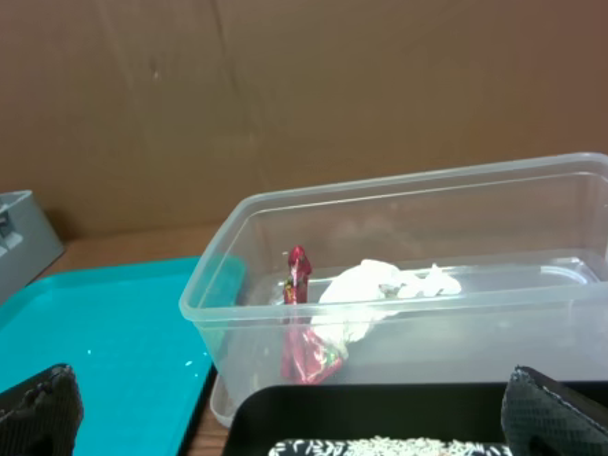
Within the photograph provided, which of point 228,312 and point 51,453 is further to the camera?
point 228,312

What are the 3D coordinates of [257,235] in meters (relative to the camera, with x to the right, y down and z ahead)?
(-0.045, 0.007, 0.427)

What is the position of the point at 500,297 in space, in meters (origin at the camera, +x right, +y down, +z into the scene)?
(0.104, 0.037, 0.240)

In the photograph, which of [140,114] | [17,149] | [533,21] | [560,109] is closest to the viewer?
[533,21]

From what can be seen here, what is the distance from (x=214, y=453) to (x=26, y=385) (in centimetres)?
25.8

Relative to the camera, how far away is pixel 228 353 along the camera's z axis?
297mm

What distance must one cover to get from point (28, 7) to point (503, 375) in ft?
2.170

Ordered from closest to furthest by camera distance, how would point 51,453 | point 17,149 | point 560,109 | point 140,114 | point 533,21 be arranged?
point 51,453, point 533,21, point 560,109, point 140,114, point 17,149

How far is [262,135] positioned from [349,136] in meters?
0.116

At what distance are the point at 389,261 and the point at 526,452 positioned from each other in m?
0.361

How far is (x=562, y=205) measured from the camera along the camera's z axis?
1.277 ft

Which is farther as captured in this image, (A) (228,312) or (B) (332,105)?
(B) (332,105)

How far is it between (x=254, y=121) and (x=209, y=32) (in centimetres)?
12.2

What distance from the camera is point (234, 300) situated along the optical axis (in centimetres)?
36.8

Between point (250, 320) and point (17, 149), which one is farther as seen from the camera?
point (17, 149)

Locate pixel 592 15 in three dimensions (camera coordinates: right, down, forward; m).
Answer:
(0.318, -0.234, 0.496)

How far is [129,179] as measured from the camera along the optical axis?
651mm

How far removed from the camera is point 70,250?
68.0 cm

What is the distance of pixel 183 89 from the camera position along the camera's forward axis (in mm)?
580

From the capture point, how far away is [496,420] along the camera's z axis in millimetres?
264

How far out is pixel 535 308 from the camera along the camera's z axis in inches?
9.50

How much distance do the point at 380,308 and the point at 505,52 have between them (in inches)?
16.26

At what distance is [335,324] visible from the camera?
0.878ft
